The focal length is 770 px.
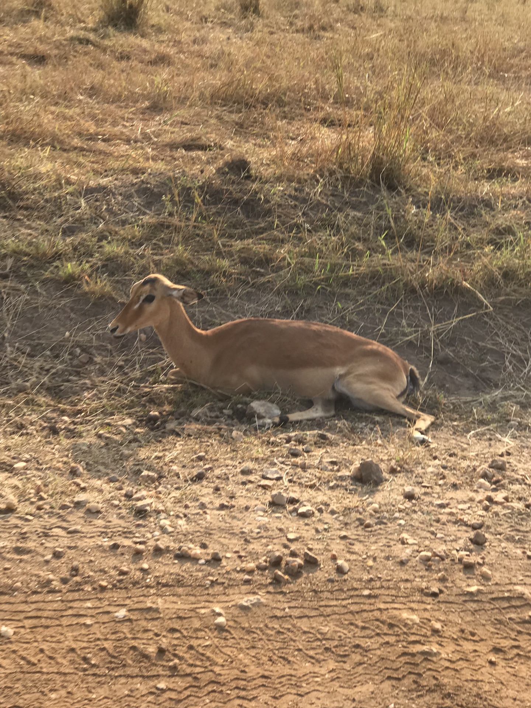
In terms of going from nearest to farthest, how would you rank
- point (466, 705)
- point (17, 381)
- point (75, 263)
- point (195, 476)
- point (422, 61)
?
point (466, 705) < point (195, 476) < point (17, 381) < point (75, 263) < point (422, 61)

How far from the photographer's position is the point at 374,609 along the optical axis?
3178mm

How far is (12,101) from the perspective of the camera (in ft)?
27.6

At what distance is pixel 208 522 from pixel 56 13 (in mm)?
10940

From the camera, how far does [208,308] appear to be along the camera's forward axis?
19.9ft

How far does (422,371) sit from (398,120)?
3.23 m

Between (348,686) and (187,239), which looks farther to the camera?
(187,239)

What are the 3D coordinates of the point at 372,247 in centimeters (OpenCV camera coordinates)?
(92, -92, 664)

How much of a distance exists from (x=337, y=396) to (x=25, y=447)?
2.04m

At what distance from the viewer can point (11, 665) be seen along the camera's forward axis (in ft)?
9.32

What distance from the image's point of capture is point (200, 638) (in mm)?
2984

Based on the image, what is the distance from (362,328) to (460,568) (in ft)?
9.01

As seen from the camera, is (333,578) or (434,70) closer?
(333,578)

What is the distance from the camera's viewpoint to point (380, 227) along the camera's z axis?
22.6 feet

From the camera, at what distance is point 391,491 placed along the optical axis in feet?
13.1

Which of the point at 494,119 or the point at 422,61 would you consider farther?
the point at 422,61

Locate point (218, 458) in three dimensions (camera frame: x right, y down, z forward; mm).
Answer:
(-260, 580, 4305)

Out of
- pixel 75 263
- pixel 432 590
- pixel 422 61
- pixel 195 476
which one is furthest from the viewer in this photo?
pixel 422 61

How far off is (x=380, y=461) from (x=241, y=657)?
1.65 meters

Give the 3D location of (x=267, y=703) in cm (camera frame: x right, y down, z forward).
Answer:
(1, 124, 275)

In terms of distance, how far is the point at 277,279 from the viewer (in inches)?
244

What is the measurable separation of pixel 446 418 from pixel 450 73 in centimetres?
610

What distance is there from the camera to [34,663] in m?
2.85
